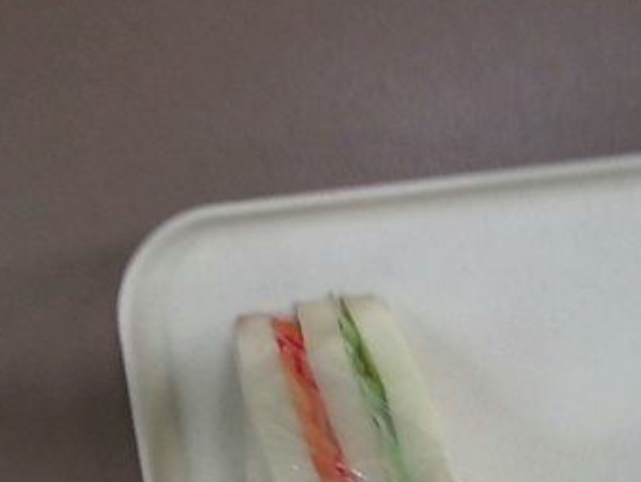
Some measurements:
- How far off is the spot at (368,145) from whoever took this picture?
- 236 millimeters.
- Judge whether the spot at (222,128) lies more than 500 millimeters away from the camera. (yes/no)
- No.
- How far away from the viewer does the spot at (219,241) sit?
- 233 millimeters.
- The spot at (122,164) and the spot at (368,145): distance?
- 78 millimeters.
